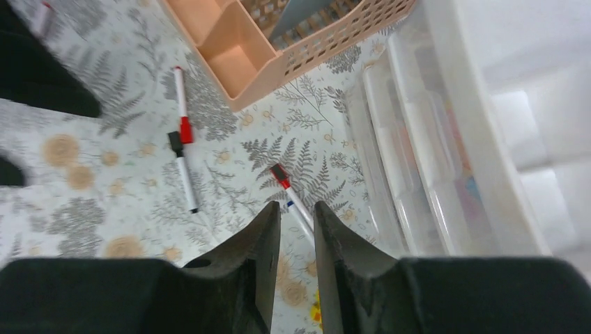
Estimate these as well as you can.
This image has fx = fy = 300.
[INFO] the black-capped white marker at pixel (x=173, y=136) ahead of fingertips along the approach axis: 0.188 m.
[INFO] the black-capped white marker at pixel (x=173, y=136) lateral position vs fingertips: Left by 0.153 m.
